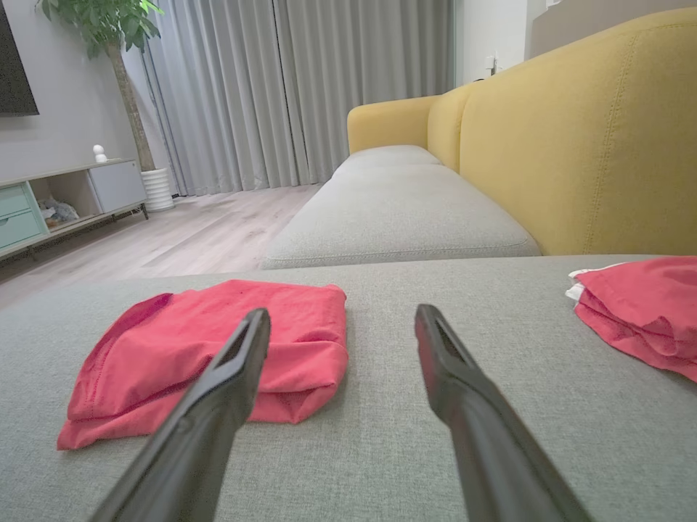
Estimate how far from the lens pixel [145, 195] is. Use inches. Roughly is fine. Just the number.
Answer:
119
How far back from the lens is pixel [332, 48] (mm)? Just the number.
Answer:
3468
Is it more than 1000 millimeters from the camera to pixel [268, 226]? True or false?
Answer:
True
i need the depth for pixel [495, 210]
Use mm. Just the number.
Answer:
812
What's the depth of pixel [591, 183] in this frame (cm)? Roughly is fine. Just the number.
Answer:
58
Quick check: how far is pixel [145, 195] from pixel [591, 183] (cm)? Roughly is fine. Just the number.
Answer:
324
